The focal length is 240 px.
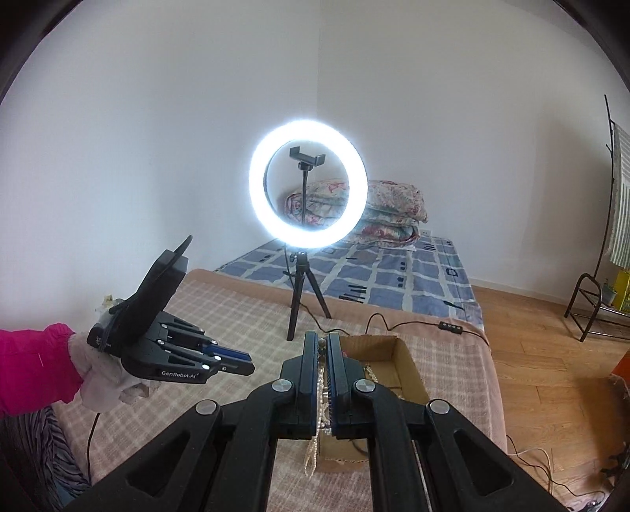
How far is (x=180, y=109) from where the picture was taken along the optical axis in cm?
57.5

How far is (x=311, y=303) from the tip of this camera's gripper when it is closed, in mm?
550

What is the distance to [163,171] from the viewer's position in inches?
23.97

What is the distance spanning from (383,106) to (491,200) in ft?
3.153

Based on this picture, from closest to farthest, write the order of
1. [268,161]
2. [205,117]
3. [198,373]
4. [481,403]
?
[198,373], [481,403], [268,161], [205,117]

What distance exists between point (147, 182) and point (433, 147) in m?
1.571

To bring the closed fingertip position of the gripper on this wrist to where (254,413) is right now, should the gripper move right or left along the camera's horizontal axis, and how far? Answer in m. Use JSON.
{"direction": "left", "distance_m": 0.020}

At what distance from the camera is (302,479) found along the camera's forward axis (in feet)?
0.814

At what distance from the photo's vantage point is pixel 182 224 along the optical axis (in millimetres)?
740

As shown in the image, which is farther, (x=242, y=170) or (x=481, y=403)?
(x=242, y=170)

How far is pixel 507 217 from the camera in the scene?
1242 mm

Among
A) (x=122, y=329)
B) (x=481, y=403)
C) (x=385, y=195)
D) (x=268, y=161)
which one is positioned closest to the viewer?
(x=122, y=329)

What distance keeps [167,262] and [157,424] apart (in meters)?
0.341

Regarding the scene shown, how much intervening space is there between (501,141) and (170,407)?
1986mm

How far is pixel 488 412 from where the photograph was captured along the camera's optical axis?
30.2cm

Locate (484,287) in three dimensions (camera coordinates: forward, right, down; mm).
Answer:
(1465, 1225, 100)

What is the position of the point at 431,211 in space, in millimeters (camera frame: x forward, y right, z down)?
(1474, 781, -424)

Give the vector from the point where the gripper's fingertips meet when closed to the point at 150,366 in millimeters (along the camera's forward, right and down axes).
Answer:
(25, -137, 39)

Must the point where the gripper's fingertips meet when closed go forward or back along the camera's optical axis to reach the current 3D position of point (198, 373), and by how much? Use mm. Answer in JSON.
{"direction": "forward", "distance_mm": 58}

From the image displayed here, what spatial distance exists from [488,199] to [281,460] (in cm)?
173.3

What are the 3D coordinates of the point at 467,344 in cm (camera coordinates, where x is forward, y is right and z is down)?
(50.3, 37.7, 17.6)

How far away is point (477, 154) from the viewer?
118.2 centimetres

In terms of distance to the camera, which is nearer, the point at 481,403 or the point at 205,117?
the point at 481,403

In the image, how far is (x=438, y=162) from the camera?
1.324 meters

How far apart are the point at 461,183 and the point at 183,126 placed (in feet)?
5.156

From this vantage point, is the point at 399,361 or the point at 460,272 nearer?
the point at 399,361

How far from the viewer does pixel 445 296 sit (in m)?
0.761
